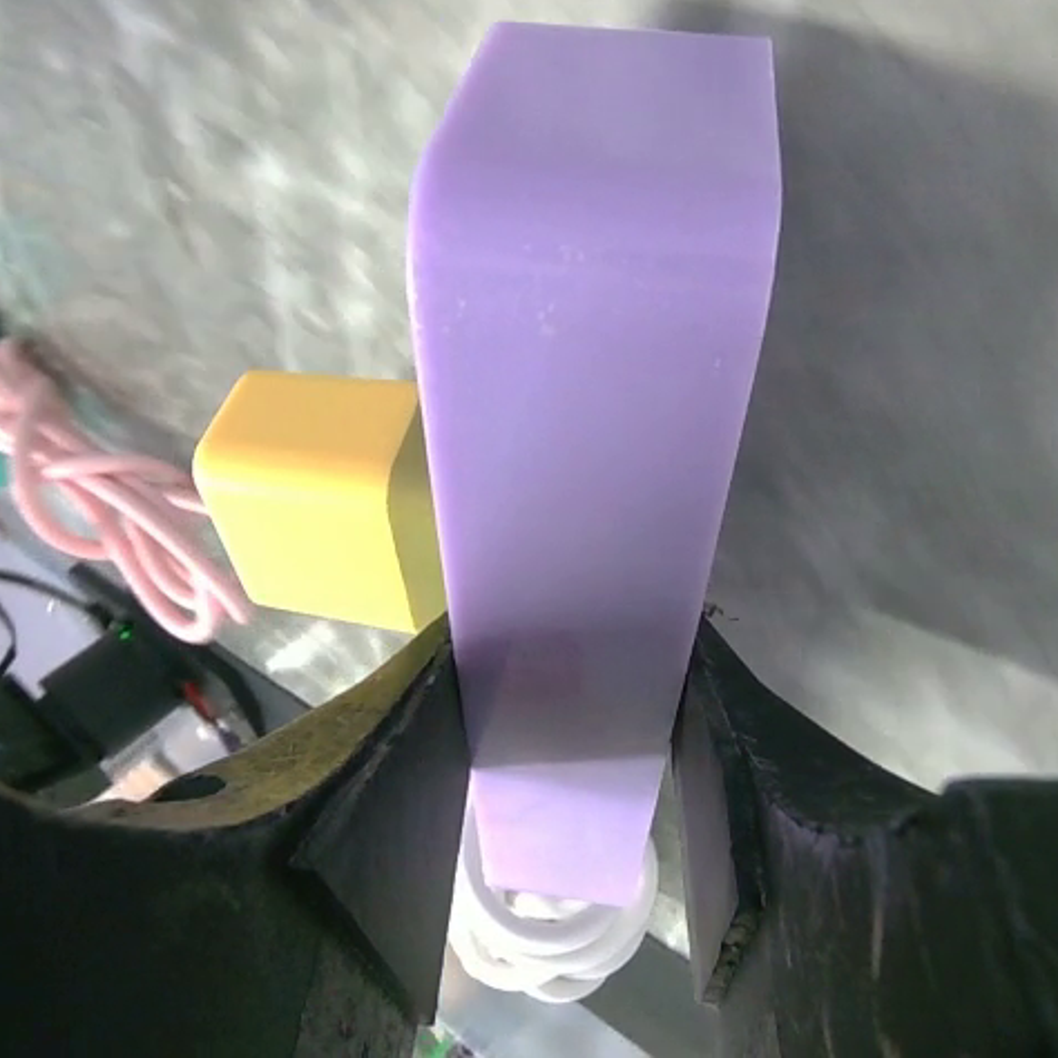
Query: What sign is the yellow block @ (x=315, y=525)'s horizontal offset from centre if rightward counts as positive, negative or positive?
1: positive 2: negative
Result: 2: negative
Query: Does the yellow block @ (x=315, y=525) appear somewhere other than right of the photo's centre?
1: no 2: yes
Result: 2: yes
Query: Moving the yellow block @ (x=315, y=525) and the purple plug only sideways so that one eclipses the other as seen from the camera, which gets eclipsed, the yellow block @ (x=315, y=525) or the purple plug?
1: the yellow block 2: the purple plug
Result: 1: the yellow block
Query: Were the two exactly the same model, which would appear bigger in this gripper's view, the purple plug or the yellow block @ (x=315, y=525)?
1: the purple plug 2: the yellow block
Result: 1: the purple plug
